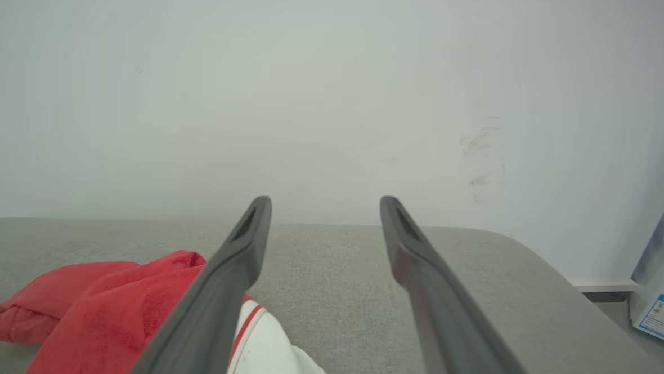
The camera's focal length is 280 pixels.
Q1. Identify whichever of the garment at pixel column 105, row 310 and the spot at column 331, row 120 lies farther from the camera.
A1. The spot at column 331, row 120.

Q2. Which sits further from the lens, the spot at column 255, row 225 or the spot at column 30, row 118?
A2. The spot at column 30, row 118.

Q3. How far off is the spot at column 119, row 143 from the garment at pixel column 105, row 310 (mm)?
A3. Approximately 542 millimetres.

Q4. What distance is the spot at column 534, row 225 from the camera at (mm)?
A4. Approximately 677 millimetres.

Q5. depth of the spot at column 53, row 35
(Unit: mm)
A5. Approximately 513 millimetres.

Q6. For this image, is the spot at column 119, row 143 less than 800 millimetres away from the camera? Yes or no?
A6. Yes.

Q7. depth from camera for the spot at column 315, row 71
(Unit: mm)
A7. Approximately 550 millimetres.

Q8. If you stretched a string from the spot at column 315, row 71 straight to the spot at column 53, row 35, how long would it be (mm)?
A8. Approximately 543 millimetres.

